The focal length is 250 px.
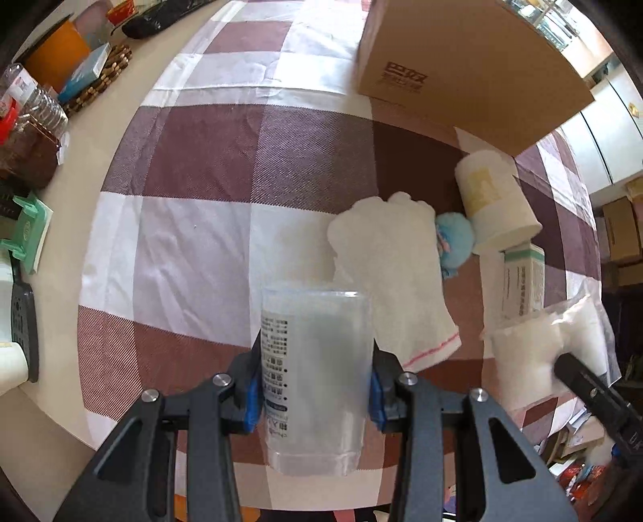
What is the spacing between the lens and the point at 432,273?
0.503 ft

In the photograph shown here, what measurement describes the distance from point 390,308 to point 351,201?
3.28 inches

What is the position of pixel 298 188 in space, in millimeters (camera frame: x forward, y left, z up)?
(169, 13, 60)

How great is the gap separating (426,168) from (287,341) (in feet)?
0.65

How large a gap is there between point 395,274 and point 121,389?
0.21 meters

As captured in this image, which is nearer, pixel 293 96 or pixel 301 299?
pixel 301 299

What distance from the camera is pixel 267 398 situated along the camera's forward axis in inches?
3.52

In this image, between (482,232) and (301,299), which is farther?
(482,232)

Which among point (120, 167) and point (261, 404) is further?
point (120, 167)

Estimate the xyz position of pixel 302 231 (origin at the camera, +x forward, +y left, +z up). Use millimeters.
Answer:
(167, 9, 29)

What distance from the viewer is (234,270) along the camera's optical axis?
0.15m

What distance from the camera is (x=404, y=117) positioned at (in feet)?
0.64

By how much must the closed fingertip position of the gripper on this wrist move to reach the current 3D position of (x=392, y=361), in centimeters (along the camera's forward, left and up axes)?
(-3.5, -3.2, -0.3)

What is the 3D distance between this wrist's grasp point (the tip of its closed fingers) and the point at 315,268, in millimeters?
51

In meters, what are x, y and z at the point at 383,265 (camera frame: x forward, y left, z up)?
(0.139, -0.039, 0.004)

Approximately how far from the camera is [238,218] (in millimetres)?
158

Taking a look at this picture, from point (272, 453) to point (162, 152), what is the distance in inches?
8.29

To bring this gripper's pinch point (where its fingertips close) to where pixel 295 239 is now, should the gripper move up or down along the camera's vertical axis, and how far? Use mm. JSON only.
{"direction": "up", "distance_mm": 57}

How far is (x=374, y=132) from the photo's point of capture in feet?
0.61

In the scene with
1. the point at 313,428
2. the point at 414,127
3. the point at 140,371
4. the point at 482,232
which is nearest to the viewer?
the point at 313,428

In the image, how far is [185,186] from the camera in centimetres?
15.1

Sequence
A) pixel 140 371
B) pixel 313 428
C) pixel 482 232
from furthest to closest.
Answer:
pixel 482 232 → pixel 140 371 → pixel 313 428

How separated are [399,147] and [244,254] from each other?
0.529 ft

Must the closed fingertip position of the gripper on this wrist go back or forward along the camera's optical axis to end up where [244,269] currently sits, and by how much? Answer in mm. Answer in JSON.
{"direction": "forward", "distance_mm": 25}

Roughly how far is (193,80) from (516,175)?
37.5 cm

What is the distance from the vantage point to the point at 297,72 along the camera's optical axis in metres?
0.18

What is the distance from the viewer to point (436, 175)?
0.20m
